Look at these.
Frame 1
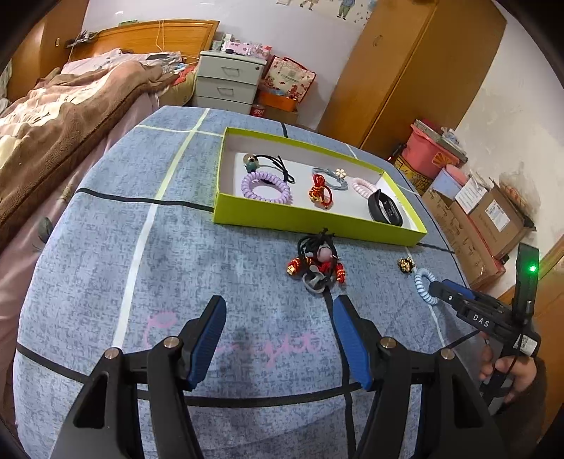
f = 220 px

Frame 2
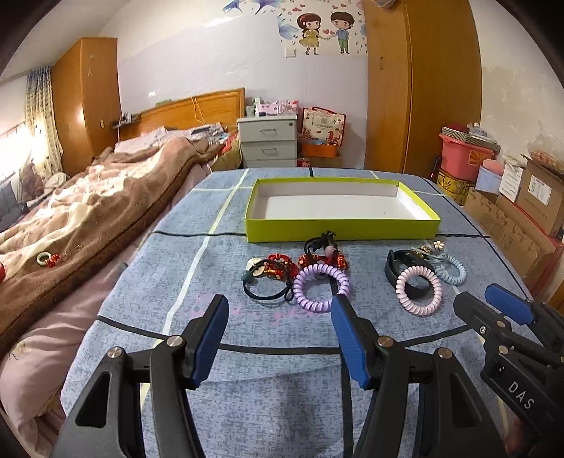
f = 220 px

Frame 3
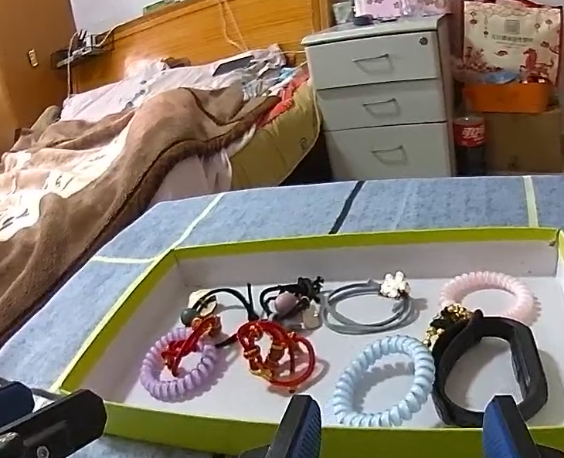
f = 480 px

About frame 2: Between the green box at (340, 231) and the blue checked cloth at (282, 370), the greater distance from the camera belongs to the green box.
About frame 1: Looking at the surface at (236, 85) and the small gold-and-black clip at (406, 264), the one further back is the surface at (236, 85).
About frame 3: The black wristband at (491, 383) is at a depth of 8 in.
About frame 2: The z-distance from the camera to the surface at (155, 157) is 39 in.
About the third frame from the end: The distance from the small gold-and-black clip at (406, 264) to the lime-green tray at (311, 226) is 5 in.
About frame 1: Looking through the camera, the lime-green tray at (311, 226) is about 8 in away.
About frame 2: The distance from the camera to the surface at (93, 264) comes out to 14 in.
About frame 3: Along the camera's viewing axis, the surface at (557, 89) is 59 in out.
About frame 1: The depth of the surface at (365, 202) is 12 in.
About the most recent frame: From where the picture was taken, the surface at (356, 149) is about 58 in away.
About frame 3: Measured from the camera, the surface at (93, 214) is 32 in away.
